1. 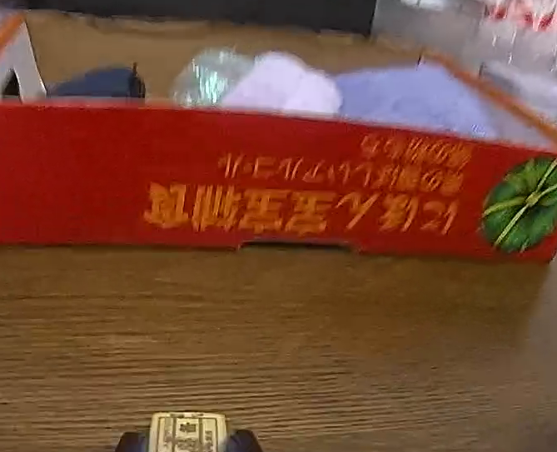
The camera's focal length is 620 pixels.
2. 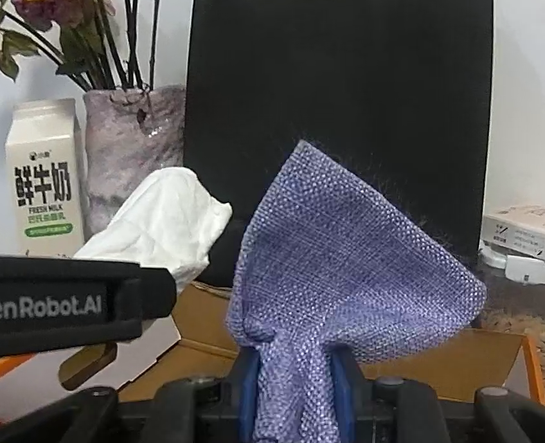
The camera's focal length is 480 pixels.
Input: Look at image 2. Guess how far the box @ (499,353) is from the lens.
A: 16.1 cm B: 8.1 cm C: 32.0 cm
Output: C
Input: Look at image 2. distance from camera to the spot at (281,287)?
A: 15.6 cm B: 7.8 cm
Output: A
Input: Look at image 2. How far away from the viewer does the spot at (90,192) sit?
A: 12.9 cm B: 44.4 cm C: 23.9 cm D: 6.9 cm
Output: B
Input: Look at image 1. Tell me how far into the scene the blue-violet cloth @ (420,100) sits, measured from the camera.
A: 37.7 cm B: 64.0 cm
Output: A
